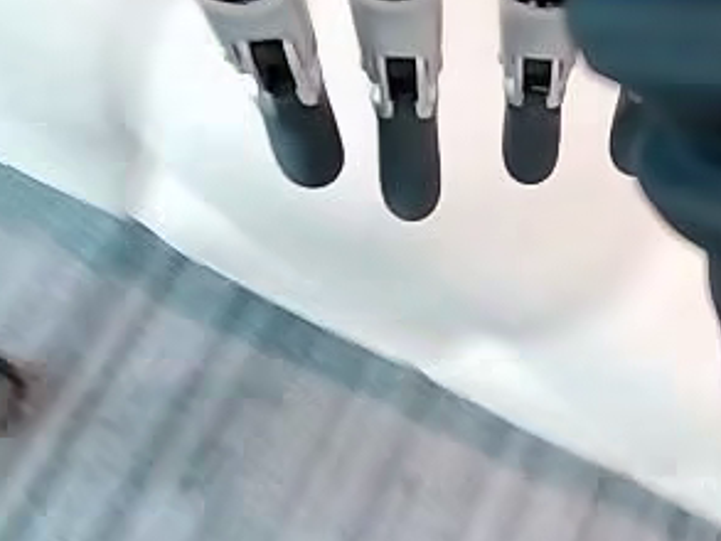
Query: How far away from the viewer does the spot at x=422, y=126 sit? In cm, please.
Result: The depth is 17.2 cm.
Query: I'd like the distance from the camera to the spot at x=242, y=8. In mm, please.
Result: Looks like 134 mm.
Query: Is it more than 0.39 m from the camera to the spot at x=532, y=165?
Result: Nope
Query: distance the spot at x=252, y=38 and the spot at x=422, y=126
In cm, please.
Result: Straight line: 4.4 cm.
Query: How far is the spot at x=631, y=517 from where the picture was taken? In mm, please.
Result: Close to 643 mm.
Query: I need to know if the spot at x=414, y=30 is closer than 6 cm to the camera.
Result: Nope
